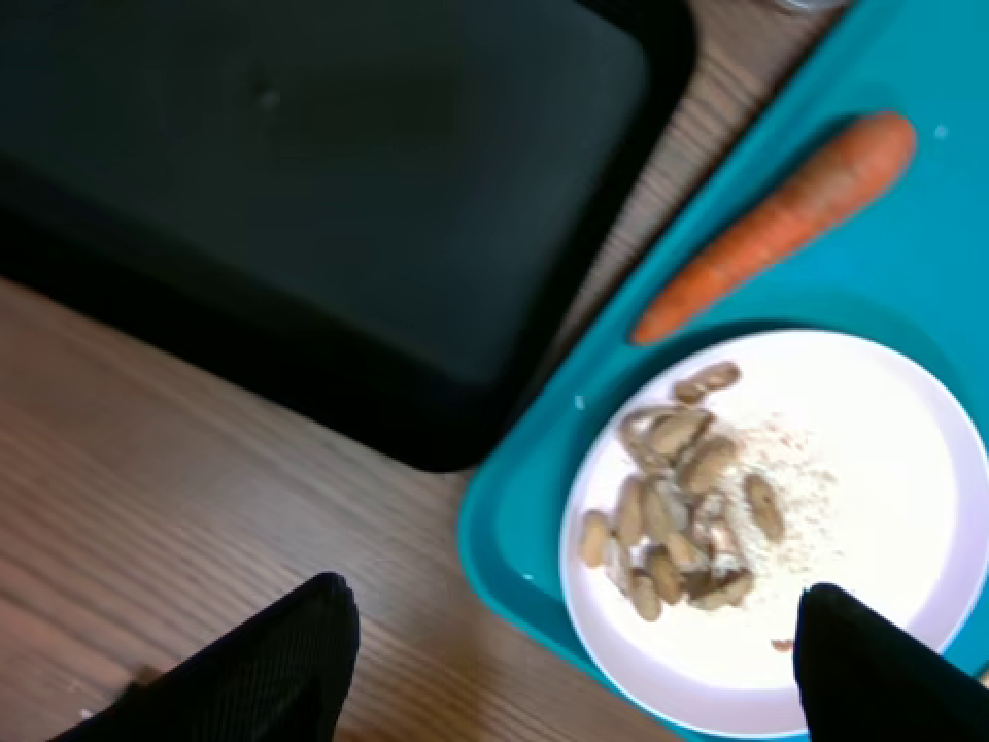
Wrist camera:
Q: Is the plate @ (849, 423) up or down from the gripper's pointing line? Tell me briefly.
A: Move the gripper down.
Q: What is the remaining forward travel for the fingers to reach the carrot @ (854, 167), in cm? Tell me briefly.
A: Around 18.0 centimeters to go.
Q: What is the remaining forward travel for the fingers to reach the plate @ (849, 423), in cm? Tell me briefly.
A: Around 17.5 centimeters to go.
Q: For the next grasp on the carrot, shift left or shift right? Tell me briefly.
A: Right, judging by the image.
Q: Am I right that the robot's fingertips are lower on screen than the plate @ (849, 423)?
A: Yes.
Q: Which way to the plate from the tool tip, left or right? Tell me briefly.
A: right
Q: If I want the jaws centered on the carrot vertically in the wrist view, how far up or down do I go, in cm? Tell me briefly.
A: The carrot is 3.2 centimeters up.
